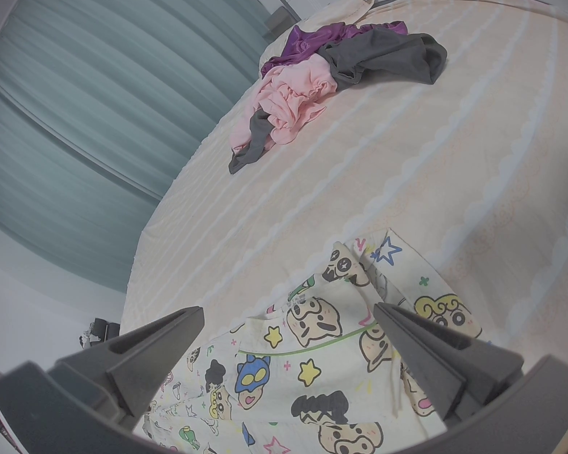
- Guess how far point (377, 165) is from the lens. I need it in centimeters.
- 19.3 cm
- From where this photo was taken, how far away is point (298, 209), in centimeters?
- 24.9 cm
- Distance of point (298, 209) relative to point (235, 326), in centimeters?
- 18.1 cm
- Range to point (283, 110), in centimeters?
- 31.2 cm
